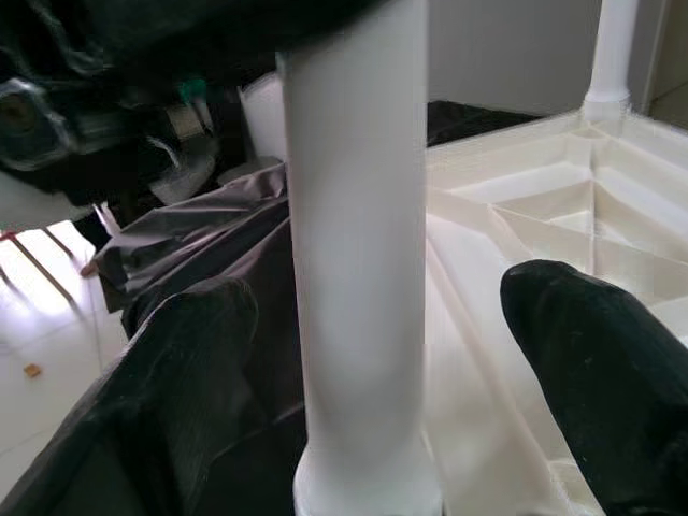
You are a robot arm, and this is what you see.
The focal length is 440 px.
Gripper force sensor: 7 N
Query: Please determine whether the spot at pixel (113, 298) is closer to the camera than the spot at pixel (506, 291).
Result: No.
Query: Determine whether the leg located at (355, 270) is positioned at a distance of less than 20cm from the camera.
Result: Yes.
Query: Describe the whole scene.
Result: Two dark gripper fingers reach in from the lower corners, with a thick white post upright between them. Behind it on the right is a white ribbed panel with another white post at its far corner. On the left are crumpled dark sheeting, a pale floor with a small orange-brown item on it, and some thin reddish legs in bright light.
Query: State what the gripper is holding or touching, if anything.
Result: A white post stands between the open gripper fingers, but neither fingertip is clearly touching it.
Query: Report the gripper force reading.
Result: The gripper force sensor reads 7 N.
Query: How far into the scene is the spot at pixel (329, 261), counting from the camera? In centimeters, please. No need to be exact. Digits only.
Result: 10
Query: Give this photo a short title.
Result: Gripper at a white furniture leg
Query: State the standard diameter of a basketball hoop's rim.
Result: 18 inches (about 46 cm)
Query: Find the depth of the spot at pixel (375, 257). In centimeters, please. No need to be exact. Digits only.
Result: 10
